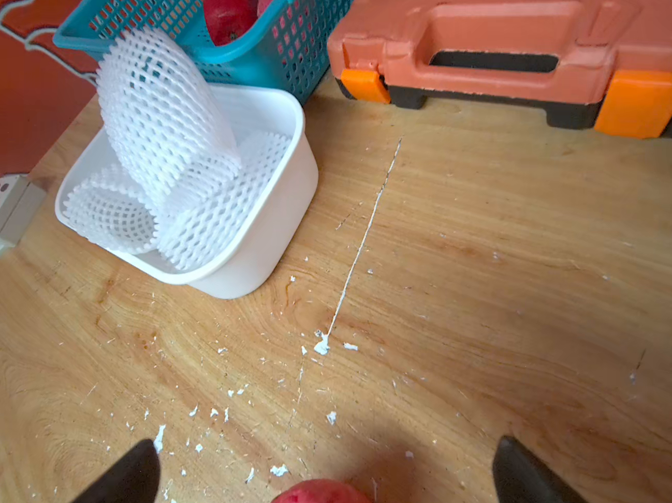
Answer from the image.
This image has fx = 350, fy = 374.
Query: State the lateral offset of the white tray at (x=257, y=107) with respect to the gripper tips. I need it in mm.
Result: Left by 63mm
Query: How far must I push the gripper forward so the fingertips line up with the white tray in mm?
Result: 258mm
Query: How big a vertical shift, in the gripper frame, aims the gripper at the white tray in mm?
Result: Up by 62mm
